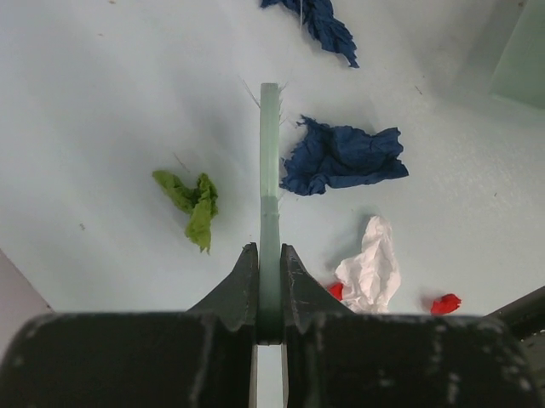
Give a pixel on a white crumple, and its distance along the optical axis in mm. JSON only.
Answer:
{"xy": [370, 270], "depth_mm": 334}

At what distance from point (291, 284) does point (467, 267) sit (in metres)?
0.31

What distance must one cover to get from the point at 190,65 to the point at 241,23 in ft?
0.20

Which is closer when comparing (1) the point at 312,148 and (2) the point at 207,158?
(1) the point at 312,148

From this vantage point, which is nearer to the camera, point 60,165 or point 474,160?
point 474,160

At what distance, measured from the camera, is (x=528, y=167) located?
1.020 ft

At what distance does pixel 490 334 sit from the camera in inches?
1.34

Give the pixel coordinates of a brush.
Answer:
(269, 144)

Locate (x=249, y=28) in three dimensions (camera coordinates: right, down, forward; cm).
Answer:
(-2.4, -16.5, 30.6)

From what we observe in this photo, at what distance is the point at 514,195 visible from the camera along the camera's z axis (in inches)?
12.51

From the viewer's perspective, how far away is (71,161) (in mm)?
352

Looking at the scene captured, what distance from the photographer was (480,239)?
1.084ft

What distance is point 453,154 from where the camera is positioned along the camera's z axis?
1.031ft

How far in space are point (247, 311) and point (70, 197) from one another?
1.188 ft

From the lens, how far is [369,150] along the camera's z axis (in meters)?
0.30

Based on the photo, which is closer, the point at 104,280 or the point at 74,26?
the point at 74,26

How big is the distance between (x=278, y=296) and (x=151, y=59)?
309mm

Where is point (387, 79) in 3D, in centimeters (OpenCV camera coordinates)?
(10.3, -11.7, 30.5)

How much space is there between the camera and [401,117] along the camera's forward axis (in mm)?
311

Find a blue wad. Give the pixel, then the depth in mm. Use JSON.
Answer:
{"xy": [322, 24], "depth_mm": 284}
